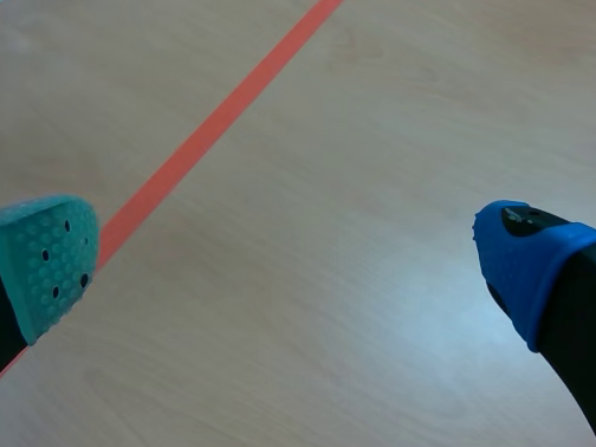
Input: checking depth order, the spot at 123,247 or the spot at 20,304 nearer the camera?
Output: the spot at 20,304
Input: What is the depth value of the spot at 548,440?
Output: 26.5 centimeters
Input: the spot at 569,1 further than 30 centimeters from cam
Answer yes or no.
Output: yes
